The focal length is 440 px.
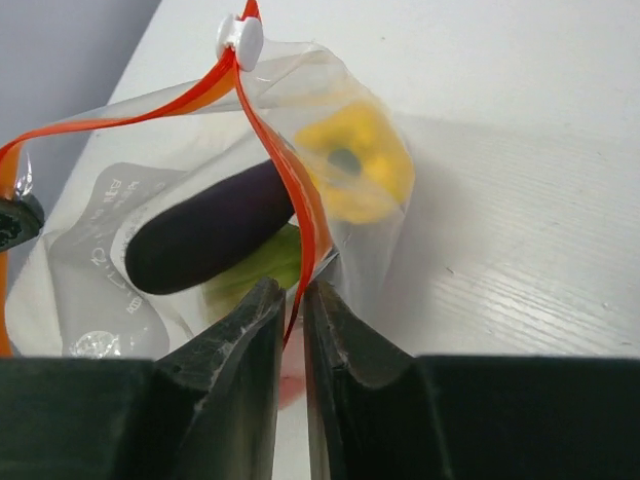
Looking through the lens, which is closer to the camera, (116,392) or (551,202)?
(116,392)

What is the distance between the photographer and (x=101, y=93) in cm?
60.2

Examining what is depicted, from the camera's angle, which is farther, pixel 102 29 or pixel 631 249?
pixel 102 29

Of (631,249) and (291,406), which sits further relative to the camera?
(291,406)

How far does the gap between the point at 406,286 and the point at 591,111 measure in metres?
0.171

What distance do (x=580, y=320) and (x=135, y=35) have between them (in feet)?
2.082

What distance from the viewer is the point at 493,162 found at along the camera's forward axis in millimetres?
324

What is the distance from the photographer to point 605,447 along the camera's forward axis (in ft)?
0.102

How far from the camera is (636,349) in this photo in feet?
0.847

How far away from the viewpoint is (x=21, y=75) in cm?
52.2

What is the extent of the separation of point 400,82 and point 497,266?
0.580 feet

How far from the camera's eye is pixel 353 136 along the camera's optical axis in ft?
0.943

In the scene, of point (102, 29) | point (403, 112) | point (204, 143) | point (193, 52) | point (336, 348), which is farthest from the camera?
point (102, 29)

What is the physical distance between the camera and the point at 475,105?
13.46 inches

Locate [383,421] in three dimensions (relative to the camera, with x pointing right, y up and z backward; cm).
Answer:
(0.6, -1.9, -4.6)

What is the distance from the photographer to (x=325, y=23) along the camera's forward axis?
43.7 cm

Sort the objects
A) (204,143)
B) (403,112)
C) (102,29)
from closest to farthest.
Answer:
1. (403,112)
2. (204,143)
3. (102,29)

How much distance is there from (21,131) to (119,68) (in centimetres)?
15.7

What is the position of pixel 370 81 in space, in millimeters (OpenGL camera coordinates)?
(44, 140, -393)

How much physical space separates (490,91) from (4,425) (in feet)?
1.202

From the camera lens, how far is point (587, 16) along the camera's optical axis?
321 mm

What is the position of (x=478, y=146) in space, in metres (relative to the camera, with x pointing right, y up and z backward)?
(0.117, 0.069, -0.332)

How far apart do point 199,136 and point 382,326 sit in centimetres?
28.3
